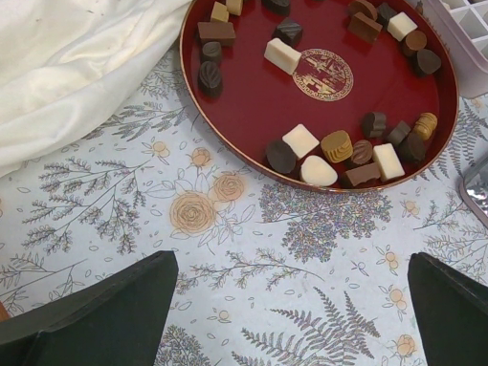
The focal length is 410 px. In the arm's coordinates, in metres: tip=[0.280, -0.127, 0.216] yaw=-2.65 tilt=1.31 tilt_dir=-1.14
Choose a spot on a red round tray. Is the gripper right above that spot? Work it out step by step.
Red round tray: pixel (261, 106)
Spot straight below the gripper: (240, 333)
Error right in the picture ~ 0.008 m
Error up in the picture ~ 0.219 m
Picture right, in the arm's axes = (cos(yaw), sin(yaw)) = (cos(-2.65), sin(-2.65)) = (-0.882, -0.472)
Picture up, in the arm's axes = (-sin(yaw), cos(yaw)) = (0.472, -0.882)
Move = error right * picture right + error up * picture up = 0.008 * (-0.882, -0.472) + 0.219 * (0.472, -0.882) = (0.096, -0.197) m
Goal = tip + move = (0.280, -0.127) + (0.096, -0.197) = (0.376, -0.324) m
Distance to move = sqrt(0.096**2 + (-0.197)**2) = 0.219 m
Lined up (within 0.02 m)? 0.219 >= 0.02, so no
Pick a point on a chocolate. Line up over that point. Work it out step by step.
Chocolate: pixel (210, 79)
Spot straight below the gripper: (240, 333)
Error right in the picture ~ -0.044 m
Error up in the picture ~ 0.231 m
Picture right, in the arm's axes = (cos(yaw), sin(yaw)) = (cos(-2.65), sin(-2.65)) = (-0.882, -0.472)
Picture up, in the arm's axes = (-sin(yaw), cos(yaw)) = (0.472, -0.882)
Move = error right * picture right + error up * picture up = -0.044 * (-0.882, -0.472) + 0.231 * (0.472, -0.882) = (0.148, -0.183) m
Goal = tip + move = (0.280, -0.127) + (0.148, -0.183) = (0.428, -0.310) m
Distance to move = sqrt(0.148**2 + (-0.183)**2) = 0.235 m
Lined up already (within 0.02 m)? 0.235 >= 0.02, so no
